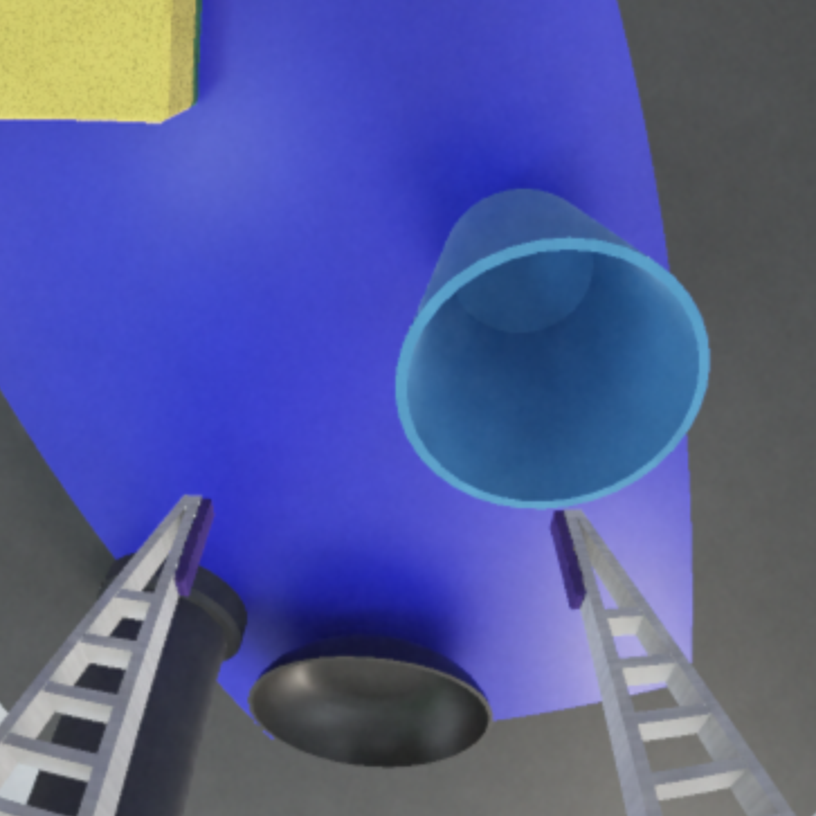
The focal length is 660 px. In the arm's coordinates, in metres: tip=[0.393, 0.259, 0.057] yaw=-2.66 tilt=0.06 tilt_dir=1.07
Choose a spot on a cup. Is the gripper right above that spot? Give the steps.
Cup: pixel (547, 358)
Spot straight below the gripper: (413, 217)
Error right in the picture: about 0.052 m
Error up in the picture: about -0.044 m
Picture right, in the arm's axes = (cos(yaw), sin(yaw)) = (cos(-2.66), sin(-2.66)) = (-0.886, -0.463)
Picture up, in the arm's axes = (-sin(yaw), cos(yaw)) = (0.463, -0.886)
Move = error right * picture right + error up * picture up = 0.052 * (-0.886, -0.463) + (-0.044) * (0.463, -0.886) = (-0.066, 0.015) m
Target = tip + move = (0.393, 0.259) + (-0.066, 0.015) = (0.327, 0.274) m
Length of the move = sqrt((-0.066)^2 + 0.015^2) = 0.068 m
Lined up (within 0.02 m)? 0.068 >= 0.02, so no
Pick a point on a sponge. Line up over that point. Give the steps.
Sponge: pixel (59, 14)
Spot straight below the gripper: (413, 217)
Error right in the picture: about -0.118 m
Error up in the picture: about 0.079 m
Picture right, in the arm's axes = (cos(yaw), sin(yaw)) = (cos(-2.66), sin(-2.66)) = (-0.886, -0.463)
Picture up, in the arm's axes = (-sin(yaw), cos(yaw)) = (0.463, -0.886)
Move = error right * picture right + error up * picture up = -0.118 * (-0.886, -0.463) + 0.079 * (0.463, -0.886) = (0.141, -0.015) m
Target = tip + move = (0.393, 0.259) + (0.141, -0.015) = (0.534, 0.244) m
Length of the move = sqrt(0.141^2 + (-0.015)^2) = 0.142 m
Lined up before moving (within 0.02 m)? 0.142 >= 0.02, so no
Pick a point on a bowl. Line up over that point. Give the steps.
Bowl: pixel (372, 702)
Spot straight below the gripper: (413, 217)
Error right in the picture: about -0.010 m
Error up in the picture: about -0.330 m
Picture right, in the arm's axes = (cos(yaw), sin(yaw)) = (cos(-2.66), sin(-2.66)) = (-0.886, -0.463)
Picture up, in the arm's axes = (-sin(yaw), cos(yaw)) = (0.463, -0.886)
Move = error right * picture right + error up * picture up = -0.010 * (-0.886, -0.463) + (-0.330) * (0.463, -0.886) = (-0.144, 0.297) m
Target = tip + move = (0.393, 0.259) + (-0.144, 0.297) = (0.249, 0.556) m
Length of the move = sqrt((-0.144)^2 + 0.297^2) = 0.330 m
Lined up before moving (within 0.02 m)? 0.330 >= 0.02, so no
